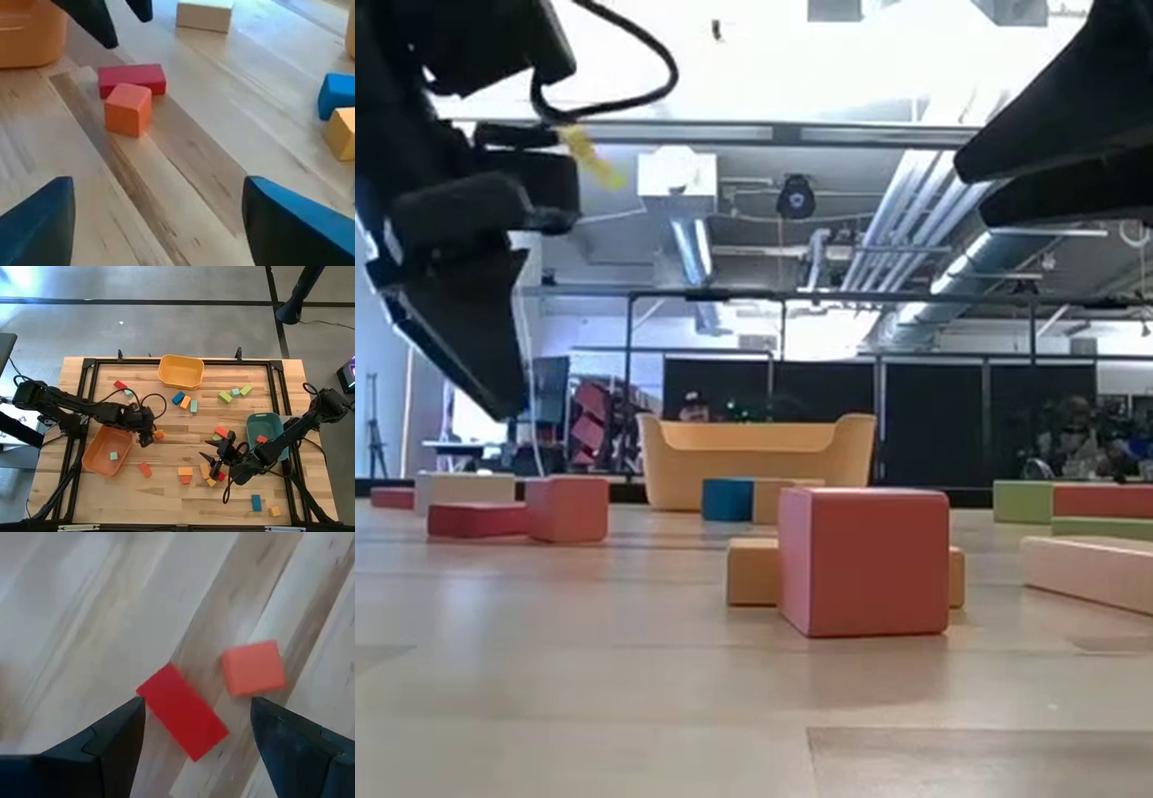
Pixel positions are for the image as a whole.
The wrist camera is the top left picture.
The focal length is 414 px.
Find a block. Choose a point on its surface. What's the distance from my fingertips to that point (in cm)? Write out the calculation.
Where the fingertips would meet: at (164, 192), depth ≈ 10.9 cm
Block: at (132, 80), depth ≈ 36.8 cm
Forward = object depth − fingertip depth = 36.8 − 10.9 = 25.9 cm
Right of the fingertips ≈ -0.3 cm
Down from the fingertips ≈ -5.6 cm
Straight-line distance = √(forward² + right² + down²) = √(25.9² + (-0.3)² + (-5.6)²) = 26.5 cm
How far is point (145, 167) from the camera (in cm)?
31.1
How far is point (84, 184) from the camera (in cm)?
29.9
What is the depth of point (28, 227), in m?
0.076
